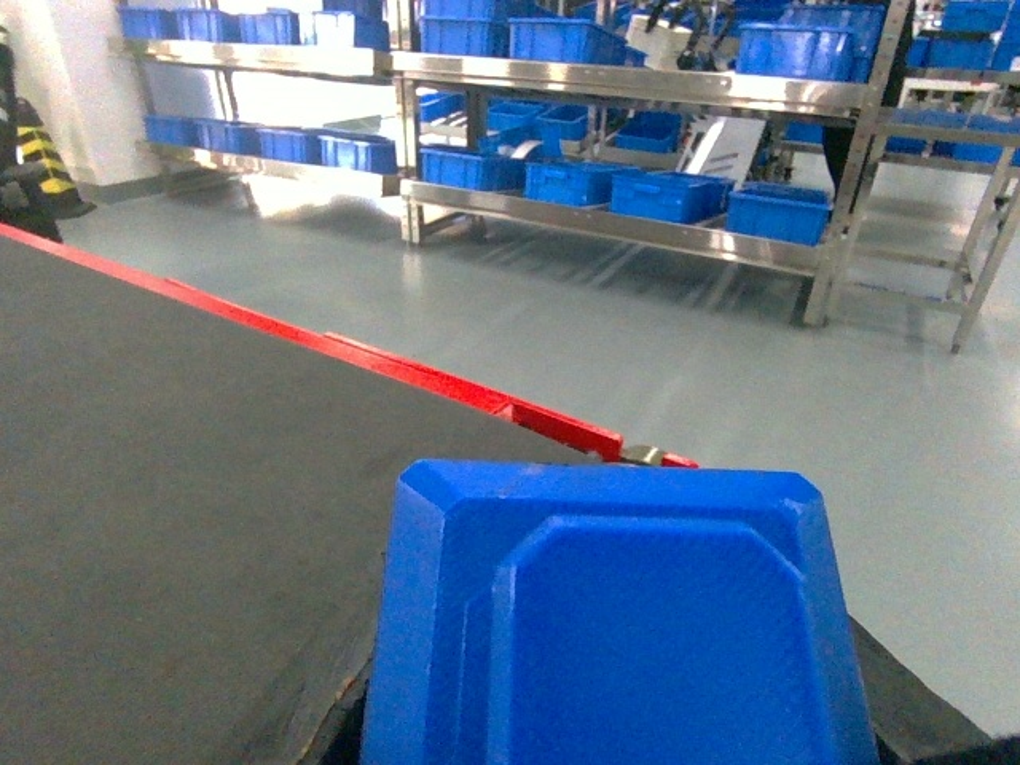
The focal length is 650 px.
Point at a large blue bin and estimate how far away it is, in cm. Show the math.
Pixel: (603, 614)
Endpoints: (381, 612), (845, 612)
Apparent size = 845 - 381 = 464 px
Actual size: about 4.8 cm
Depth = focal length * actual size / apparent size = 650 * 4.8 / 464 = 6.7 cm
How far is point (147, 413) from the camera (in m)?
0.52
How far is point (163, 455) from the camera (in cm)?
47.5
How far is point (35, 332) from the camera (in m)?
0.65
